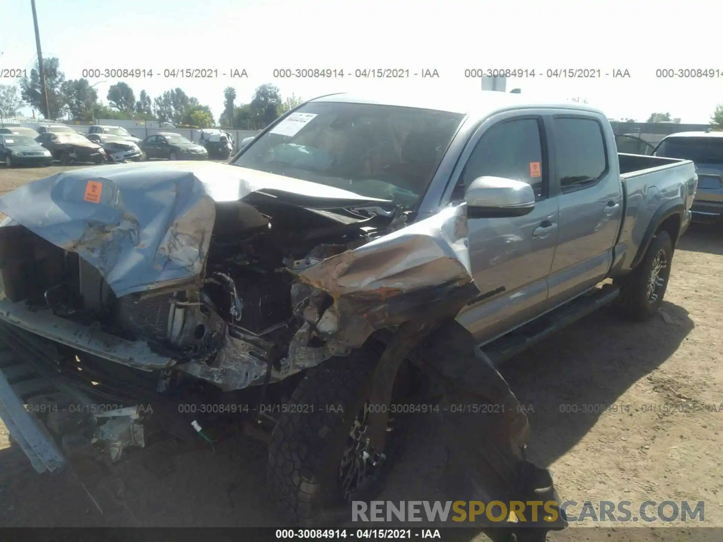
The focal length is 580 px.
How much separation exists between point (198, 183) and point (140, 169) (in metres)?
0.51

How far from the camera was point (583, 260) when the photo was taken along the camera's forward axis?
14.1 feet

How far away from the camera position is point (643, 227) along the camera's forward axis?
5.03 m

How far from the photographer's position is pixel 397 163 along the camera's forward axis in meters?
3.33

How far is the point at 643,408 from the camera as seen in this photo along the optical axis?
4066mm

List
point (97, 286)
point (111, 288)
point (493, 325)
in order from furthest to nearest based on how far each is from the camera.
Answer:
1. point (493, 325)
2. point (97, 286)
3. point (111, 288)

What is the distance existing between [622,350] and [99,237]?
172 inches

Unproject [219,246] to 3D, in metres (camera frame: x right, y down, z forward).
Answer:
(-0.69, -0.12, 2.81)

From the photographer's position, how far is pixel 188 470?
10.4 ft

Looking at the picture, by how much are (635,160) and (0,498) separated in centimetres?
639

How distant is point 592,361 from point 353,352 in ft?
9.99

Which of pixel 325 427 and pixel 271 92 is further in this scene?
pixel 271 92

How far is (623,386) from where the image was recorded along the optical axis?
14.4 ft

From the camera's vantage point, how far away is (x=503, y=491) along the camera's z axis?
2586 millimetres

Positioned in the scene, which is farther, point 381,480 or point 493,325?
point 493,325

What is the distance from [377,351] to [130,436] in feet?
3.55

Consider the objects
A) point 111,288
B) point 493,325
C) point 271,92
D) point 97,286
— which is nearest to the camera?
point 111,288

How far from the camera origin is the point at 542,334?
397 centimetres

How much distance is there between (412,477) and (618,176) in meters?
2.95

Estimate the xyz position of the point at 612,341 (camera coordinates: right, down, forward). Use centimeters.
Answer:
(230, 64, 525)

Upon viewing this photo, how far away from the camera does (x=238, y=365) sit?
244 centimetres

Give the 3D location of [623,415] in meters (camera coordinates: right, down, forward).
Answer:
(1.81, 1.00, 3.98)

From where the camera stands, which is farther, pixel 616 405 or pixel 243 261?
pixel 616 405
